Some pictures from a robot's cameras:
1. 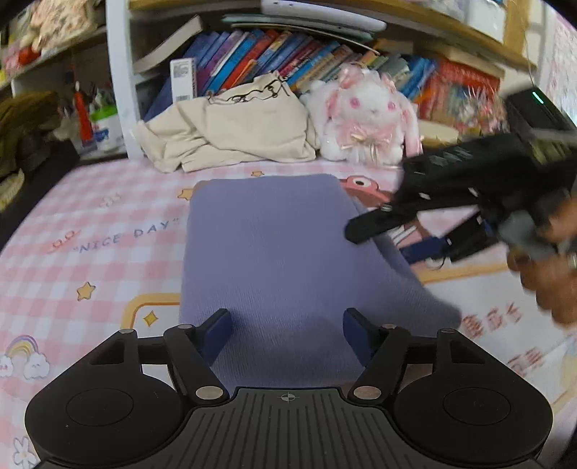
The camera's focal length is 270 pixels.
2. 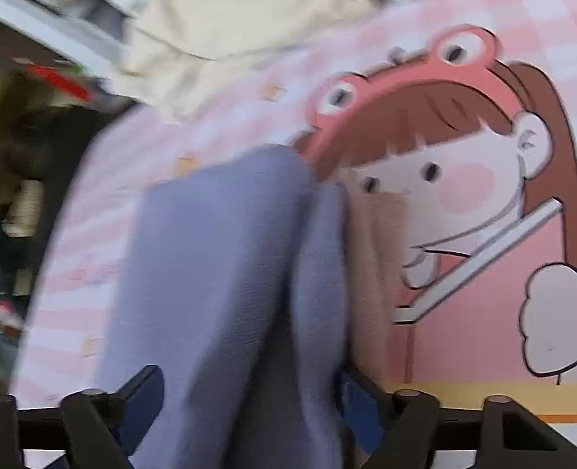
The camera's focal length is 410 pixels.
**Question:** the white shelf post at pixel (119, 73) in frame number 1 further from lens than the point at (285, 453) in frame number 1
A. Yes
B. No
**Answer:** A

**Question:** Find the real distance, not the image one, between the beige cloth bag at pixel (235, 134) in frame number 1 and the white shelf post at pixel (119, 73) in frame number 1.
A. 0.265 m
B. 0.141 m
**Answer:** A

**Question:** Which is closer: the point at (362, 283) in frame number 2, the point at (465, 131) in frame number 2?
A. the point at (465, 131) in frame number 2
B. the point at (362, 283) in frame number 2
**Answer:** B

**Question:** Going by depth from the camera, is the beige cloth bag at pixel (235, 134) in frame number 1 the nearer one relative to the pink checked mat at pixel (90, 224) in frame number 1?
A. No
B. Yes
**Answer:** A

